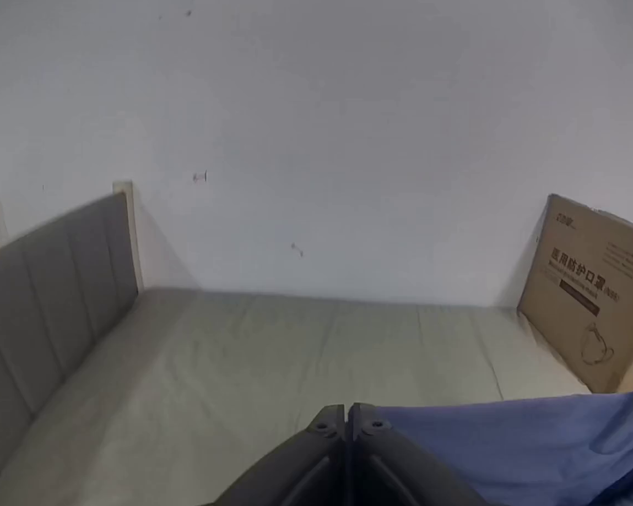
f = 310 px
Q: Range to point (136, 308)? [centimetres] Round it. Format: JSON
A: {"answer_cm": 93}
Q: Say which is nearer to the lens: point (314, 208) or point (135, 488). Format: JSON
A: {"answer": "point (135, 488)"}
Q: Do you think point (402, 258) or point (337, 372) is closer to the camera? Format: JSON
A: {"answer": "point (337, 372)"}
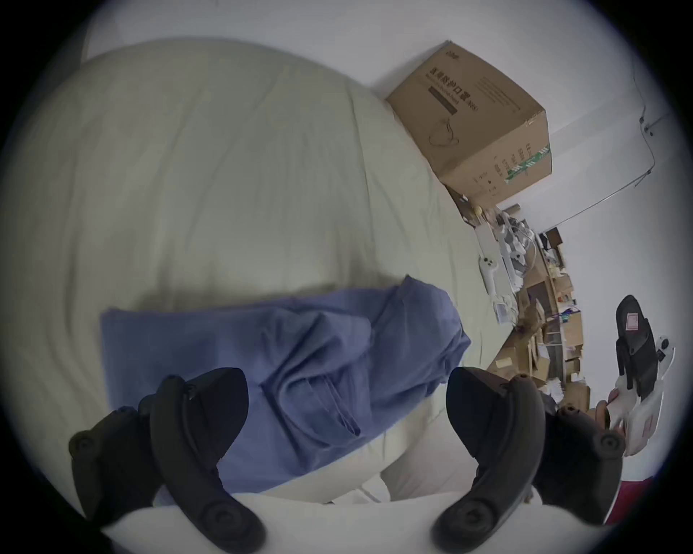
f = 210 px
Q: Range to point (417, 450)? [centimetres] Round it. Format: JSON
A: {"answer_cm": 22}
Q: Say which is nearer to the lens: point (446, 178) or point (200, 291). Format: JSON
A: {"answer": "point (200, 291)"}
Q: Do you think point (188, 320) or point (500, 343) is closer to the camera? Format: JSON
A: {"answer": "point (188, 320)"}
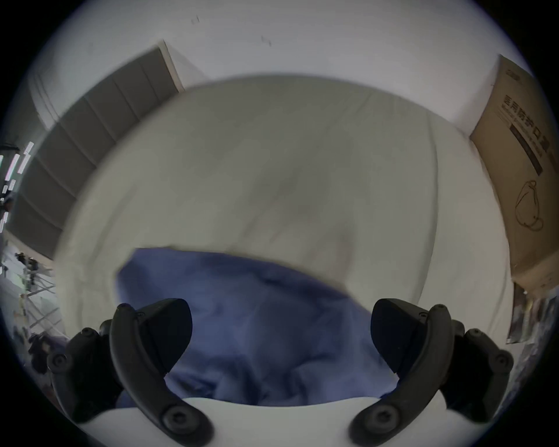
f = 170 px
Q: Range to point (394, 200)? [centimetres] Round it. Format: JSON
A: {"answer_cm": 19}
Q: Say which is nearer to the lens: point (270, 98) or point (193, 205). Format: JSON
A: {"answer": "point (193, 205)"}
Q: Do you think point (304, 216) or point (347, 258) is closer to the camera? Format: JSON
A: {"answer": "point (347, 258)"}
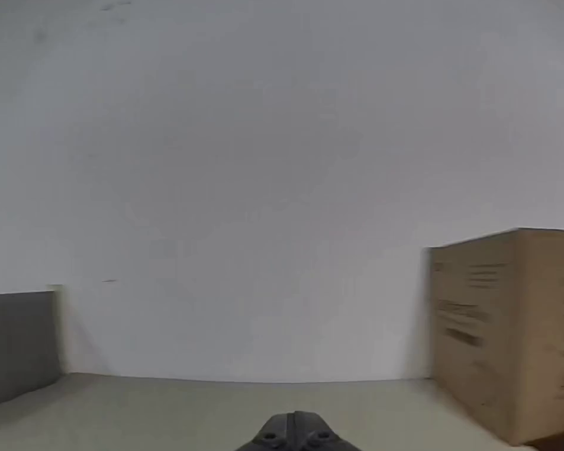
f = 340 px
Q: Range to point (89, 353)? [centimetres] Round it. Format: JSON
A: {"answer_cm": 121}
